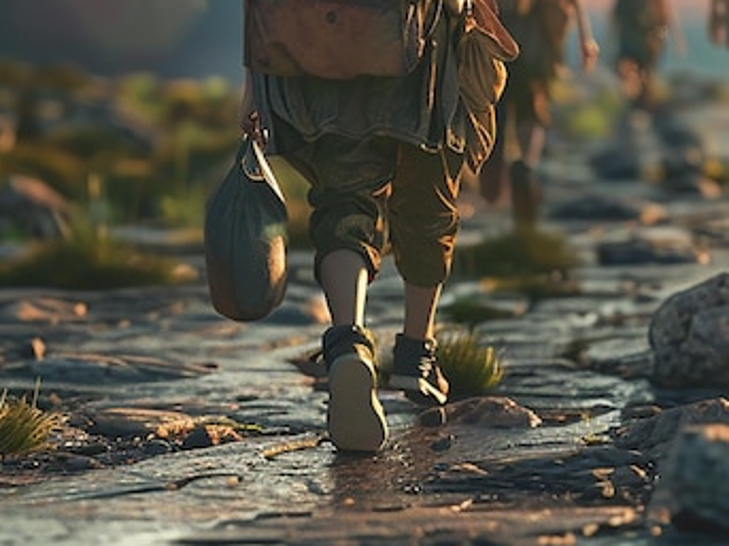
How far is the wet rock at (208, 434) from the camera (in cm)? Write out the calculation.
Edges: (182, 442), (238, 432)
Actual size ~ 17.5 cm
Size in pixels = sqrt((238 - 182)**2 + (442 - 432)**2) = 57 px
Focal length ~ 2040 px
Distance from the camera = focal length * actual size / size in pixels = 2040 * 17.5 / 57 = 626.3 cm
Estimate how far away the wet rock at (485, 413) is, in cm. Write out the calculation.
Edges: (440, 414), (537, 414)
Actual size ~ 30.5 cm
Size in pixels = 537 - 440 = 97 px
Distance from the camera = focal length * actual size / size in pixels = 2040 * 30.5 / 97 = 641.4 cm
